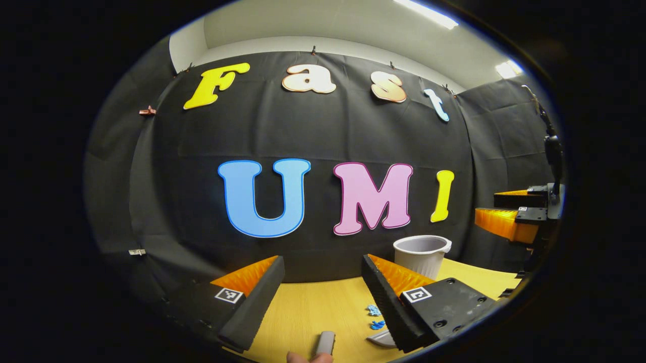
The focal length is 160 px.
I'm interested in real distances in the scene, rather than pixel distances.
Q1. If I drew a straight line from the spot at pixel (412, 261) to the spot at pixel (275, 162), how long would it be?
A1. Straight line: 62.8 cm.

Q2. If you stretched a string from the spot at pixel (283, 206) straight to the spot at pixel (391, 197), how long would it be?
A2. They're about 42.3 cm apart.

Q3. How far does the spot at pixel (235, 221) lie from the point of view of this shot?
A3. I'd say 53.0 cm.

Q4. Need to know the nearer one: the spot at pixel (391, 197) or the spot at pixel (412, 261).
A4. Looks like the spot at pixel (412, 261).

Q5. Is the spot at pixel (382, 85) farther from the camera than the spot at pixel (275, 162)? True or false?
A5. True

